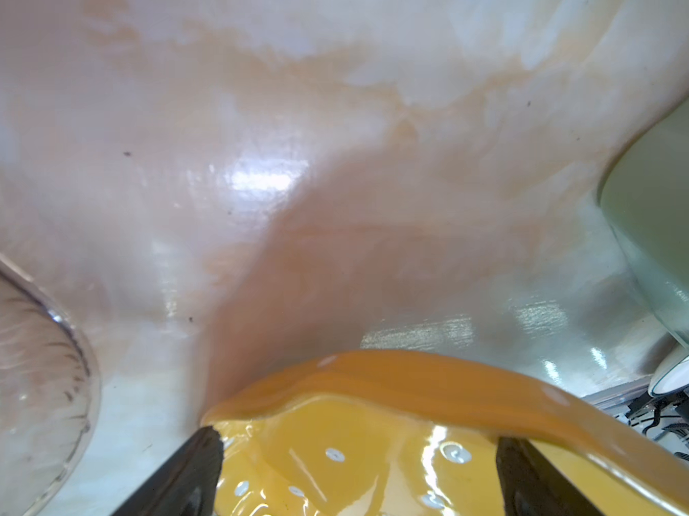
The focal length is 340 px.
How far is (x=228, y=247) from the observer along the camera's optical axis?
96 millimetres

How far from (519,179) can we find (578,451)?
7.5cm

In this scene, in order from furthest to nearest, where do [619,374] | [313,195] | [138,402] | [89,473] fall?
[619,374] → [89,473] → [138,402] → [313,195]

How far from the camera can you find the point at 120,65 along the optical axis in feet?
0.207

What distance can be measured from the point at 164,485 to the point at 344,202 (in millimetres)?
73

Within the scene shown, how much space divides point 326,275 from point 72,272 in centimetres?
6.7

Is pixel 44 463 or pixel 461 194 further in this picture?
pixel 44 463

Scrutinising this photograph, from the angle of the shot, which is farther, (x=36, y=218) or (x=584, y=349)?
(x=584, y=349)

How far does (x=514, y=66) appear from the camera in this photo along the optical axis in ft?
0.280

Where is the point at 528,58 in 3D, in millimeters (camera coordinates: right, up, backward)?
(47, 48, -85)

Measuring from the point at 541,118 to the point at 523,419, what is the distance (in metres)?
0.079

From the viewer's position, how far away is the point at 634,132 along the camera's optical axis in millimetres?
113

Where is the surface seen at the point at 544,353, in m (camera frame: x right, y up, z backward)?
(0.132, -0.059, -0.223)

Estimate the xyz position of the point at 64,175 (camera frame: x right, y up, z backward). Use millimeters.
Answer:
(-57, 16, -72)

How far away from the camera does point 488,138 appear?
0.097 meters

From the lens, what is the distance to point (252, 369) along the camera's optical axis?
0.136 metres

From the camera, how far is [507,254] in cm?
13.8

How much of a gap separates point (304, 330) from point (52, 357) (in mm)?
74

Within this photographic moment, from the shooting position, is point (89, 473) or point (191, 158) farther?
point (89, 473)

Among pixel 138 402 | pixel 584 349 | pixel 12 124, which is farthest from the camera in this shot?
pixel 584 349

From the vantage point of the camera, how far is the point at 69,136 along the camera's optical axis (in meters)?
0.068

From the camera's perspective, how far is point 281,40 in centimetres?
6.7

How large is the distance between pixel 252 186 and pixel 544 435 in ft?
0.305
